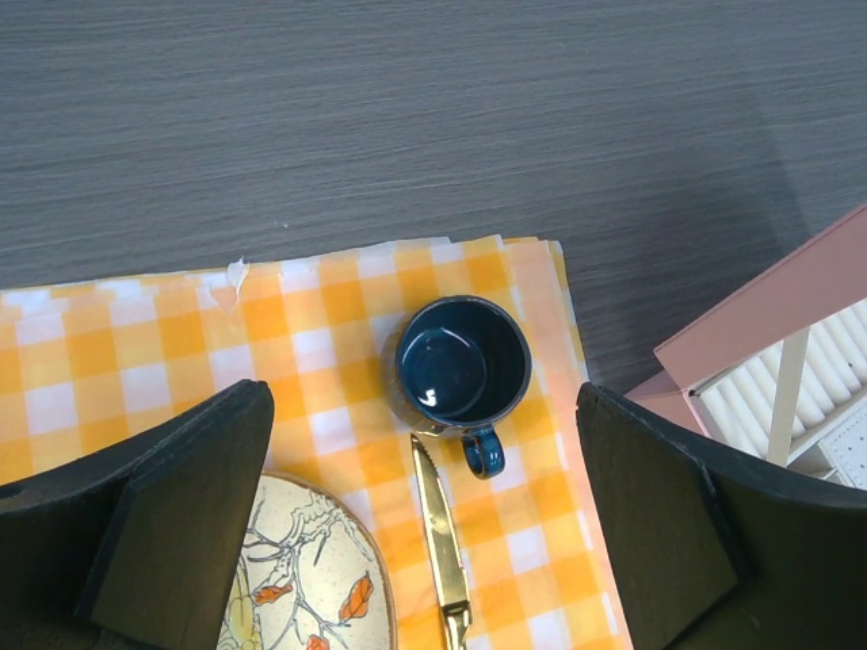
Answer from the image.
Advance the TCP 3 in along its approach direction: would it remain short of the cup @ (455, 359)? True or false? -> true
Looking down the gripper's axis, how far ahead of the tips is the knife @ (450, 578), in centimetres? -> roughly 0.7 cm
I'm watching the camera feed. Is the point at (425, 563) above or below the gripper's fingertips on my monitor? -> below
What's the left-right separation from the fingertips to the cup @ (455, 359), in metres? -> 0.018 m to the right
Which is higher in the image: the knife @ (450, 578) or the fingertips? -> the fingertips
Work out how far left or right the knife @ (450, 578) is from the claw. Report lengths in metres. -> 0.013 m to the right
